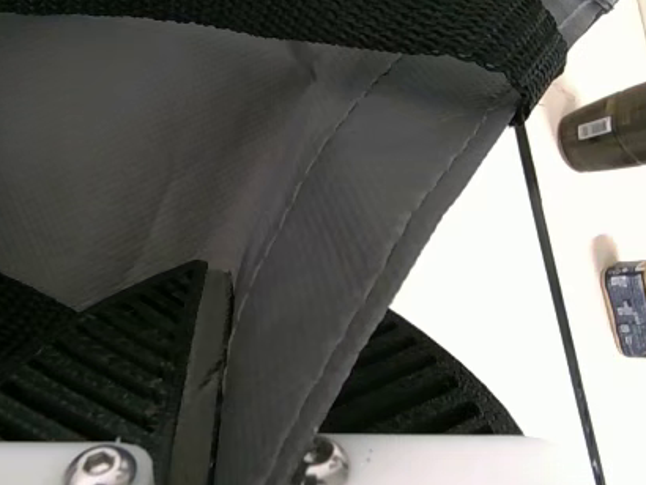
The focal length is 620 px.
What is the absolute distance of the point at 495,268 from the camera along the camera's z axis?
52.8 centimetres

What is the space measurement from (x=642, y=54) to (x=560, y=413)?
452mm

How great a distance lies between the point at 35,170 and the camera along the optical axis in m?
0.183

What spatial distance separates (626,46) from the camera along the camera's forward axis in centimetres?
72.5

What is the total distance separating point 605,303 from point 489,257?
17.5cm

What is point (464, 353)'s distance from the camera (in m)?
0.493

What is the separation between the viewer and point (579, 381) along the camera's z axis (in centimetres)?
57.8

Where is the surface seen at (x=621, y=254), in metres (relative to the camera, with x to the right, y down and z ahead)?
(0.308, 0.012, 0.654)

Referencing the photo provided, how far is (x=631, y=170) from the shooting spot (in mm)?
690

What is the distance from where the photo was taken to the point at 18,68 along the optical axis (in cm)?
18.5

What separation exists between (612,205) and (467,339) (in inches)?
10.68

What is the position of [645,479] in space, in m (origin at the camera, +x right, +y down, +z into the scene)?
(0.315, 0.232, 0.623)

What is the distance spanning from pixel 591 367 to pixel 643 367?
0.095 metres

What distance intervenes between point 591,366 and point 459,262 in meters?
0.197

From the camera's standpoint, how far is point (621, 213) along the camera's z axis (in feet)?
2.184

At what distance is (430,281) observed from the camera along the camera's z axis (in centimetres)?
48.0

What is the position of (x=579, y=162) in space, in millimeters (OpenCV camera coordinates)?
(248, -78, 611)

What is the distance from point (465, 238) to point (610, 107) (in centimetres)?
20.4
